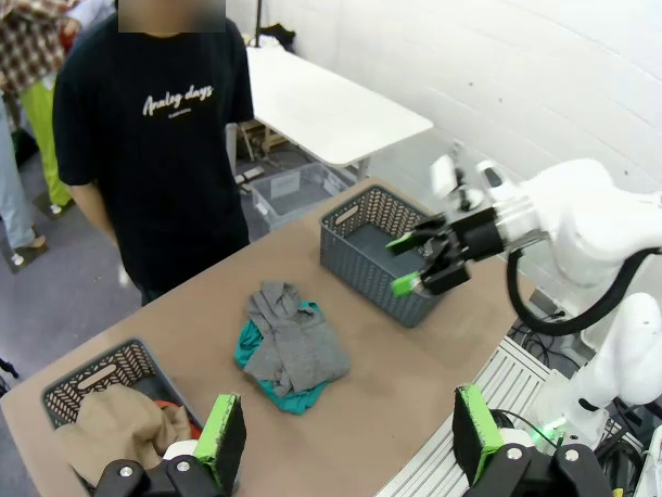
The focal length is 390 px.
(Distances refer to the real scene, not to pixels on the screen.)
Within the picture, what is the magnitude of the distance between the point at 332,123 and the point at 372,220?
0.562 meters

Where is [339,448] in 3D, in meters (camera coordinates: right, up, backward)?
(0.014, -0.349, -0.628)

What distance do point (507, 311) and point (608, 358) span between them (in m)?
0.294

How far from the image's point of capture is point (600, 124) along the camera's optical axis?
4.557ft

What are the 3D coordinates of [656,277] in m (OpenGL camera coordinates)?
(1.540, -0.138, -1.405)

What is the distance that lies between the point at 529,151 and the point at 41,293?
8.514ft

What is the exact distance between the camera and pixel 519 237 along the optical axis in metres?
0.477

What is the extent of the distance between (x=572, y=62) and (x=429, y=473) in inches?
65.37

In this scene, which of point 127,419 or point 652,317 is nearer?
point 127,419

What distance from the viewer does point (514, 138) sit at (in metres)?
1.746

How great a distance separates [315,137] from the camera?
1325 millimetres

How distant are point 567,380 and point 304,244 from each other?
2.620 ft

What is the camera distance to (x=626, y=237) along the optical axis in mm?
368

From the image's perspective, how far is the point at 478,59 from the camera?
1678 mm

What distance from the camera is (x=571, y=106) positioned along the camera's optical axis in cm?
145.6

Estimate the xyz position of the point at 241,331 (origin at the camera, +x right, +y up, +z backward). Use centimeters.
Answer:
(-18.0, -16.7, -77.0)

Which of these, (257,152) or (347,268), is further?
(257,152)

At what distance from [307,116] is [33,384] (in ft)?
4.067

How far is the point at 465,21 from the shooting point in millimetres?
1613

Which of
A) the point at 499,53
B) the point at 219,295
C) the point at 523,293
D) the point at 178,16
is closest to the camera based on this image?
the point at 178,16

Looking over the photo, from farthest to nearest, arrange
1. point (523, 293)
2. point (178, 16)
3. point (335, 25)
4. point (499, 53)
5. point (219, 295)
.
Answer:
1. point (335, 25)
2. point (499, 53)
3. point (523, 293)
4. point (219, 295)
5. point (178, 16)

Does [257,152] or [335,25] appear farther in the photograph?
[257,152]

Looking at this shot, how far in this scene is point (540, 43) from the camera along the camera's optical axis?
1.414 m
